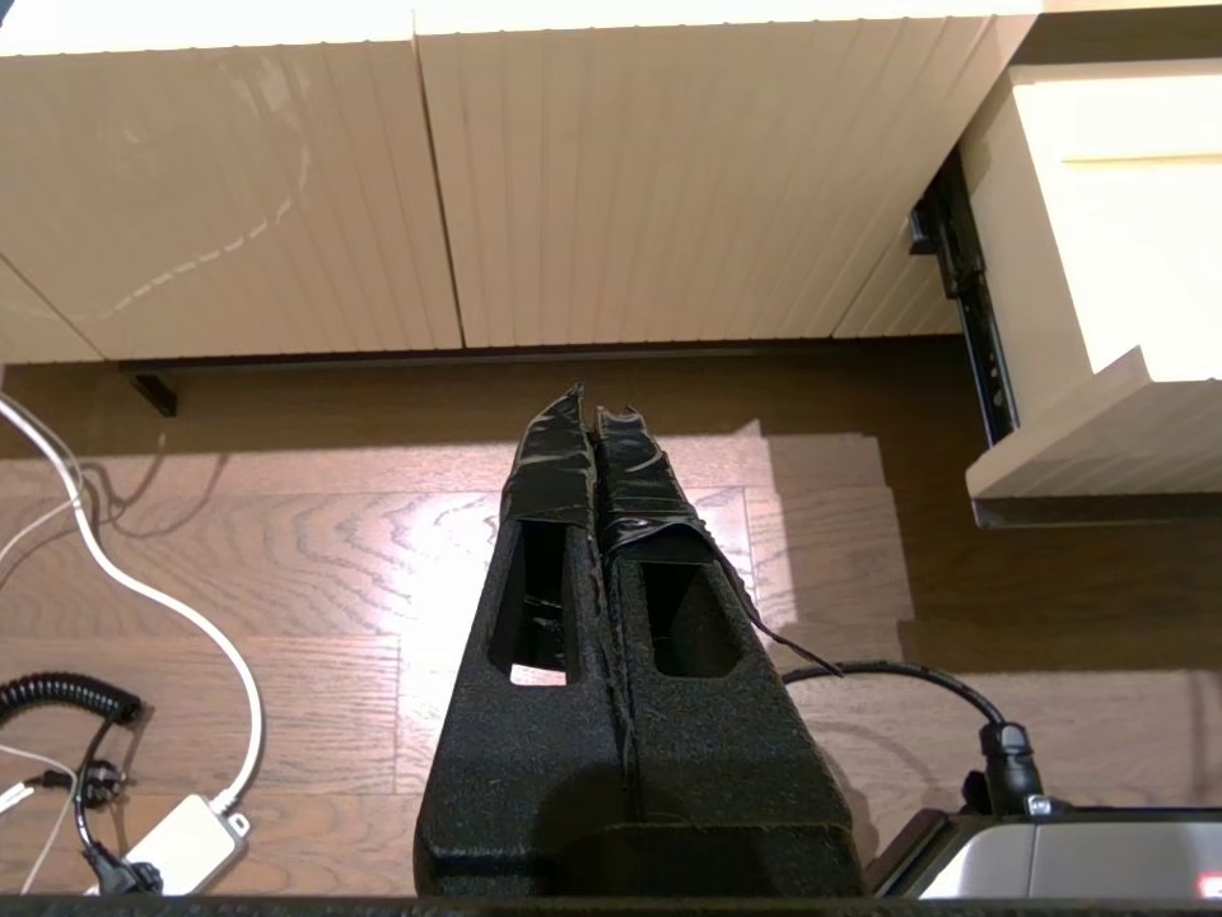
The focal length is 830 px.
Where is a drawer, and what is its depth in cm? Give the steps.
Position in the image: (1141, 163)
Endpoints: (1139, 64), (1147, 494)
Span in pixels = sqrt((1147 - 1139)^2 + (494 - 64)^2) = 430 px
Real span: about 24.3 cm
Depth = focal length * real span / span in pixels = 830 * 24.3 / 430 = 46.9 cm
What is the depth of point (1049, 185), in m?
0.44
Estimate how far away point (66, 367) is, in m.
0.88
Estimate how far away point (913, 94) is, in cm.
44.9
